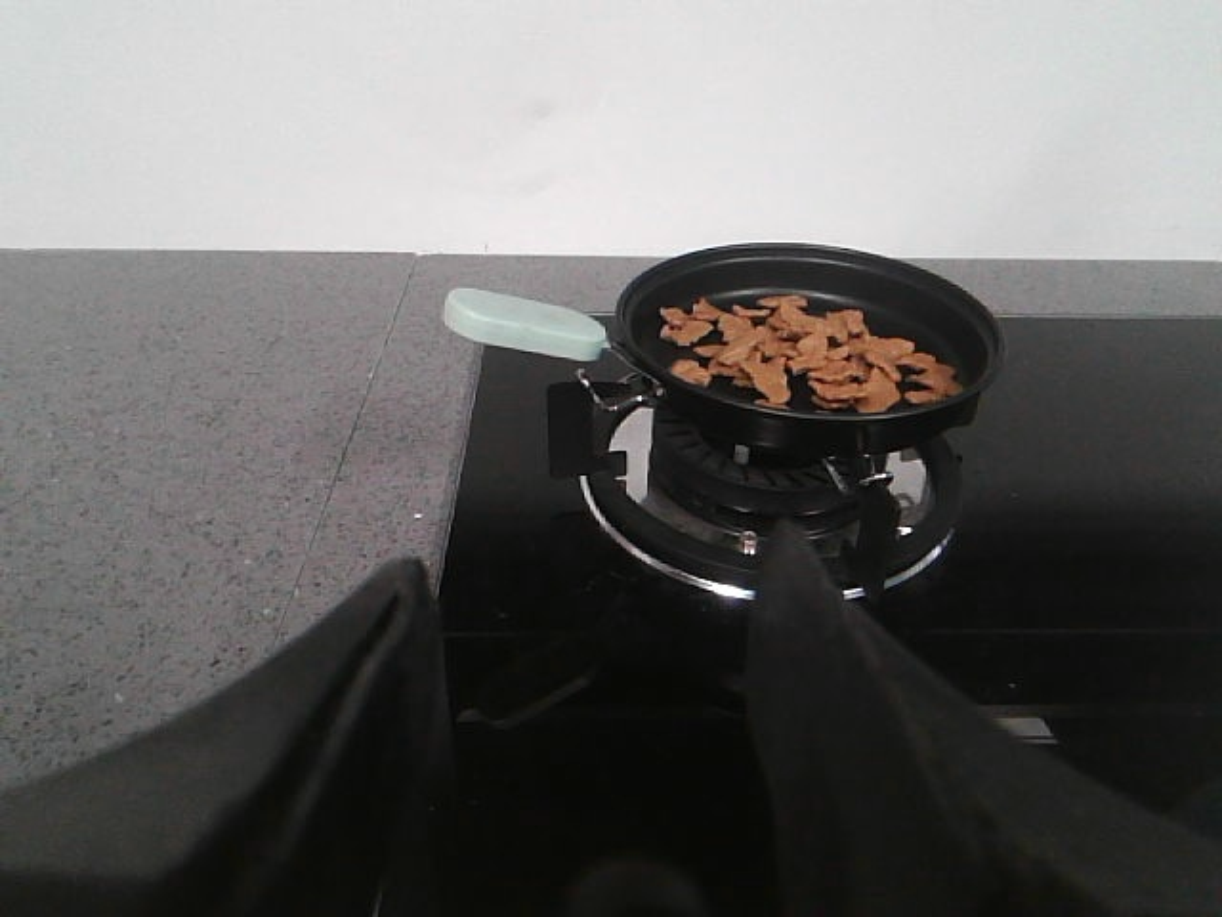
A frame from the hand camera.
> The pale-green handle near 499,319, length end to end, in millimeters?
62 mm.
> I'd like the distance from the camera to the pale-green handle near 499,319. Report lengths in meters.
0.340 m.
